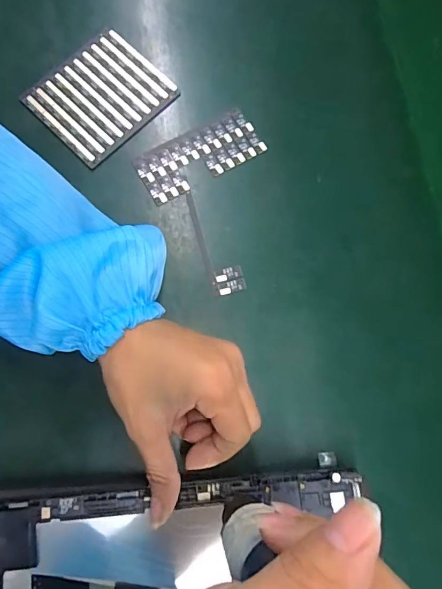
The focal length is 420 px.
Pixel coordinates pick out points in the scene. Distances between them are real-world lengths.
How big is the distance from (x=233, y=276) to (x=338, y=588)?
0.21m

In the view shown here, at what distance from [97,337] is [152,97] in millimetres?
209

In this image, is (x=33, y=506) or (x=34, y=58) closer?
(x=33, y=506)

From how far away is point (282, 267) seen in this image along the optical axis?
32.8 cm

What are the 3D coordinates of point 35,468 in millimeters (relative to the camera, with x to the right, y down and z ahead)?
(-126, 118, 280)

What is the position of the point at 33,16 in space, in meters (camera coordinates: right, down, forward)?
(-0.164, -0.244, 0.345)

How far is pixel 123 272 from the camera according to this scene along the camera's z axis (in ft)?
0.83

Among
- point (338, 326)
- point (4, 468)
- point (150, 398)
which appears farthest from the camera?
point (338, 326)

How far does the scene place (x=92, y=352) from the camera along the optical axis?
9.63 inches

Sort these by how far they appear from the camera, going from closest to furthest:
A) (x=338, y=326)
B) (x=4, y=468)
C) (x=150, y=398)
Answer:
(x=150, y=398) < (x=4, y=468) < (x=338, y=326)

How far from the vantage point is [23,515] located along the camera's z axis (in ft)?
0.81

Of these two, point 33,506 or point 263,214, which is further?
point 263,214

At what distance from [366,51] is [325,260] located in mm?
195

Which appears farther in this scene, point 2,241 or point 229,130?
point 229,130

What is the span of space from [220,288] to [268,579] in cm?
20.2

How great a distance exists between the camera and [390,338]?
33.1cm

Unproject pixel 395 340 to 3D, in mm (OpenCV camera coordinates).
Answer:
(126, 33, 331)

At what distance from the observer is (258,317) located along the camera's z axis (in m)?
0.32

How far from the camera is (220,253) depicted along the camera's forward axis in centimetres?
32.5

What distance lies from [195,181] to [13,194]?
13.8 cm

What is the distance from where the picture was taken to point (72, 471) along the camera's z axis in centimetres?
28.3

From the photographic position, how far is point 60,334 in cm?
24.1

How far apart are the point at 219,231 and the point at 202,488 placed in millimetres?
180
